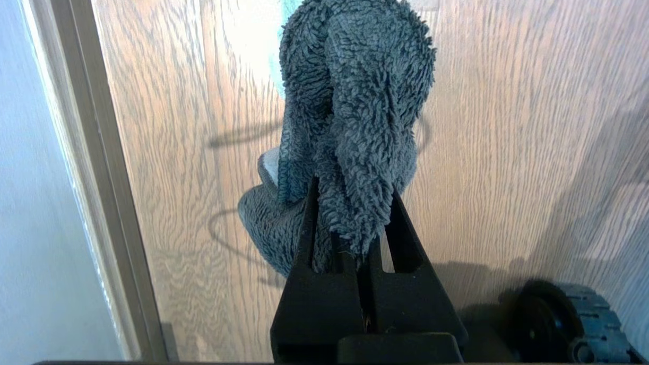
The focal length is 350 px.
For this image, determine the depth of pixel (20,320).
Approximately 31.4 centimetres.
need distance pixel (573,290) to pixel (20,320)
Approximately 60.8 centimetres.
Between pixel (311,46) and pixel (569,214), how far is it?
Approximately 48.7 centimetres.
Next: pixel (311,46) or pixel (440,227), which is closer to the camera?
Pixel (311,46).
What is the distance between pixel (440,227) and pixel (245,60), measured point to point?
Approximately 32.7 centimetres.
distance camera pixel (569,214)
Approximately 46.1 centimetres.
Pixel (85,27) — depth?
Approximately 35.4 centimetres.
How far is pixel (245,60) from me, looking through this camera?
Approximately 38.6 centimetres.
